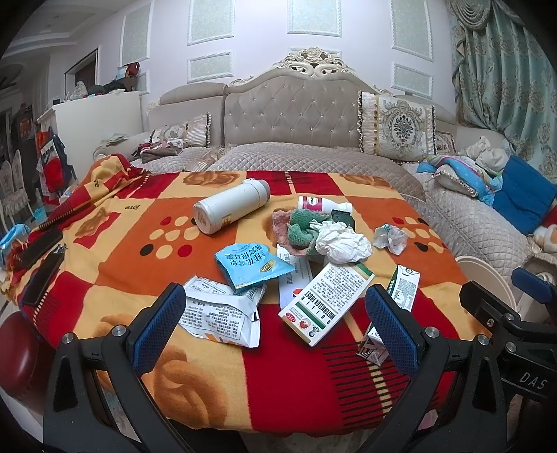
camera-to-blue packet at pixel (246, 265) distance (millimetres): 278
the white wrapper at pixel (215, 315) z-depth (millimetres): 212
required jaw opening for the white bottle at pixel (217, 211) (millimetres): 59
